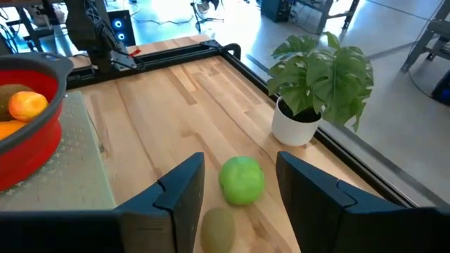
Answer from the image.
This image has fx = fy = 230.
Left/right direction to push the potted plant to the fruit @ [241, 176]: left.
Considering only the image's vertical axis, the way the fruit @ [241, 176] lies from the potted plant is down.
